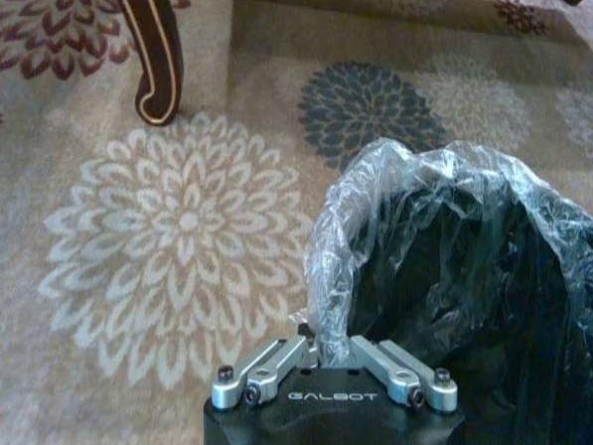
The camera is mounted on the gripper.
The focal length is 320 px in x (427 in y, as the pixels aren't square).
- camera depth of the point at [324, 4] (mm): 1008
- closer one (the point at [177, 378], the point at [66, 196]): point at [177, 378]
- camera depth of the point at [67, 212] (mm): 568
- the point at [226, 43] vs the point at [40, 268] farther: point at [226, 43]
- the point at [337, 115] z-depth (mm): 776
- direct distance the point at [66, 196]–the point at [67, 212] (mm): 28
